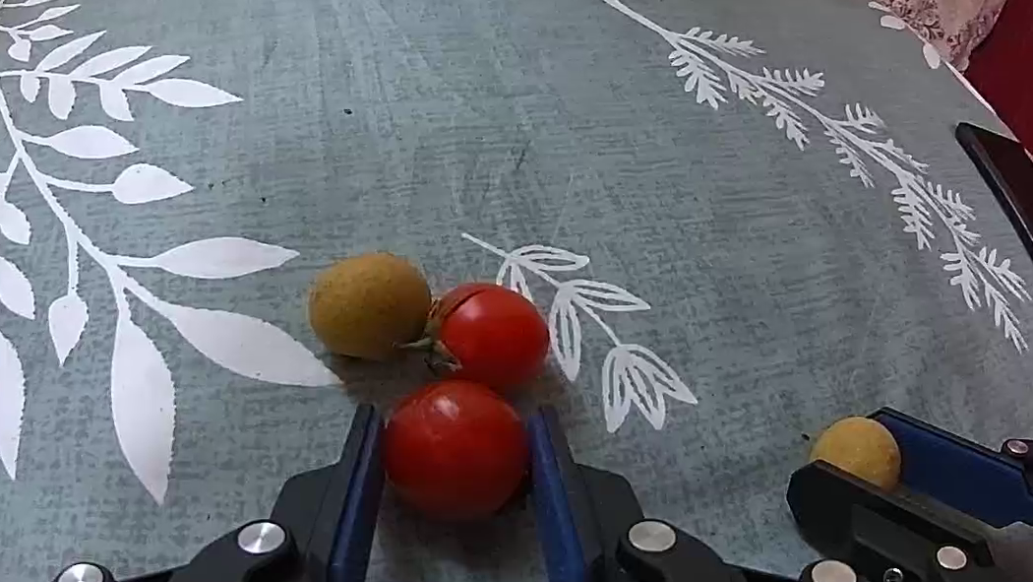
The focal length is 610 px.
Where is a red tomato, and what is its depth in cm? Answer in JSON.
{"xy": [455, 456], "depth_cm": 11.2}
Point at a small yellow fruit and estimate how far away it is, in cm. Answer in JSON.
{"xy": [859, 447], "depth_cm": 12.1}
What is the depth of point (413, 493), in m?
0.12
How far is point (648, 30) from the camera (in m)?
0.26
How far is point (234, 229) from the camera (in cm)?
17.1
